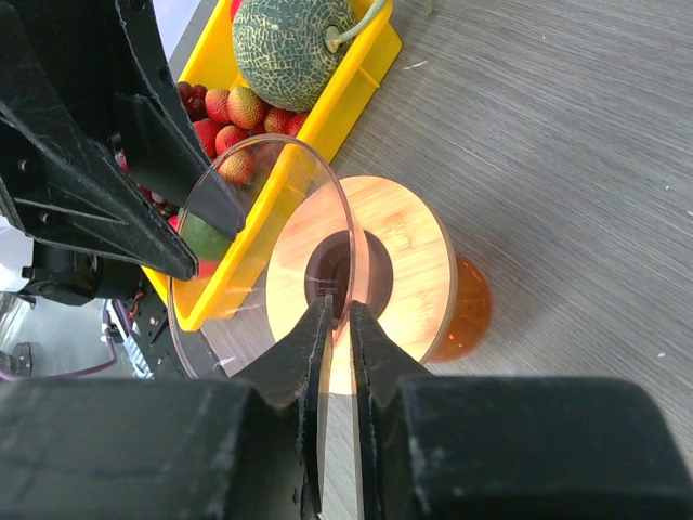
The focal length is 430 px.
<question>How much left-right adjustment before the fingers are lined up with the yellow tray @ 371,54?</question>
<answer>Right 2.3 cm.</answer>
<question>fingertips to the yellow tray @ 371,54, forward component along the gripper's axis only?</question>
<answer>About 30.7 cm.</answer>
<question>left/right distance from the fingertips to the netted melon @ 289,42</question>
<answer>Left 4.7 cm.</answer>
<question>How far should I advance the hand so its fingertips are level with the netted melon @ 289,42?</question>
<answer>About 28.0 cm.</answer>
